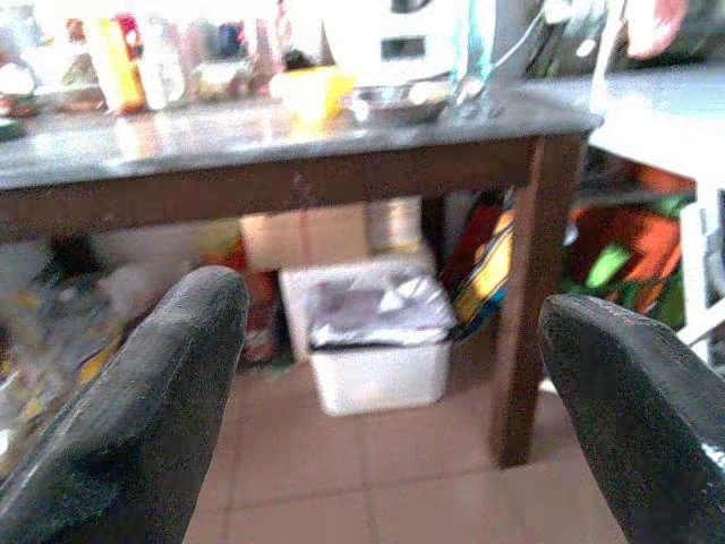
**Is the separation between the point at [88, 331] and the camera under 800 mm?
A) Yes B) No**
B)

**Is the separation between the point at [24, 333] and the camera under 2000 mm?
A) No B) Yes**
B)

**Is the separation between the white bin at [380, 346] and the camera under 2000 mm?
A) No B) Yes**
B)

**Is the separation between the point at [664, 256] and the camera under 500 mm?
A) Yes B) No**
B)

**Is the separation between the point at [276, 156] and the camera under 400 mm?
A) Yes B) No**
B)

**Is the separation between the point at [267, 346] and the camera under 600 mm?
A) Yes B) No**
B)

